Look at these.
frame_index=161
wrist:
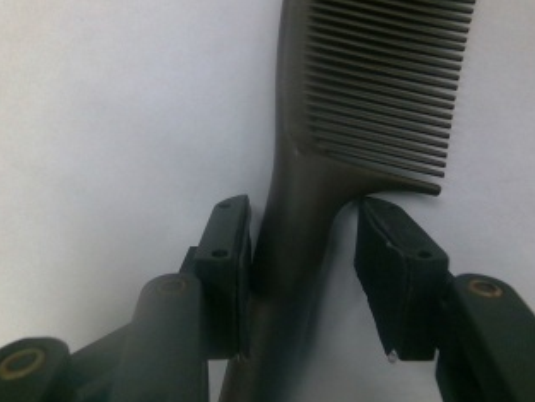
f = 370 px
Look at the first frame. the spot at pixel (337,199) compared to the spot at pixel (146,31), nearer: The spot at pixel (337,199).
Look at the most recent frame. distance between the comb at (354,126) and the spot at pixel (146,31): 7.0 cm.
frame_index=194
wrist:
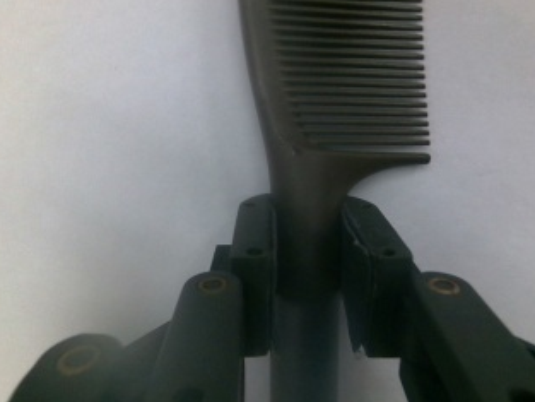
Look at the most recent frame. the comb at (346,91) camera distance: 8.2 cm.
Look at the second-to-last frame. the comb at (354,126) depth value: 10.1 cm.
